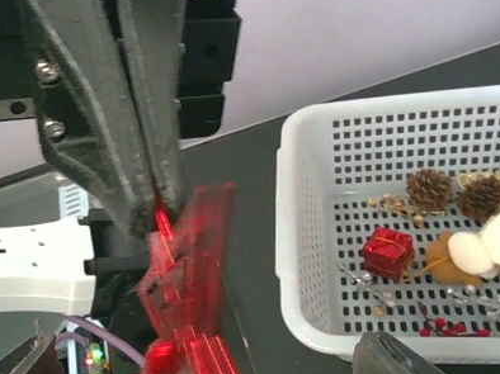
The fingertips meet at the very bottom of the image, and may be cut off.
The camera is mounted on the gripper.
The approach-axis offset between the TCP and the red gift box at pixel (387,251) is 31 cm.
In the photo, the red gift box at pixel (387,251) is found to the right of the gripper.
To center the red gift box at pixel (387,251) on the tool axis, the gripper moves 16 cm to the right and 18 cm down.
